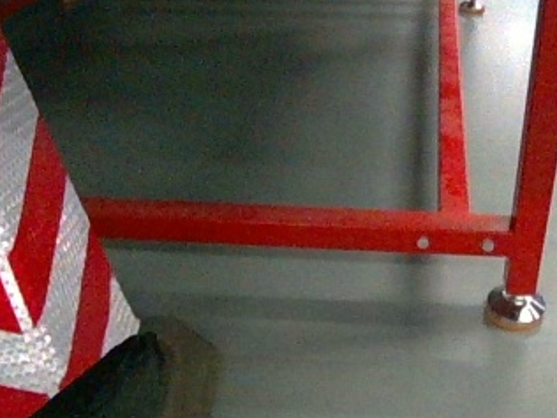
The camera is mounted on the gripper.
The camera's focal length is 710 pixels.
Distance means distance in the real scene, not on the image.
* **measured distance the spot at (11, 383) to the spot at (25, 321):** 6 cm.
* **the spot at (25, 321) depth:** 61 cm.
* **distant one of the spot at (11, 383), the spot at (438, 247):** The spot at (438, 247).
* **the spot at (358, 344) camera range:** 92 cm.
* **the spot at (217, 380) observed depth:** 88 cm.
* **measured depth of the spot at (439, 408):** 82 cm.
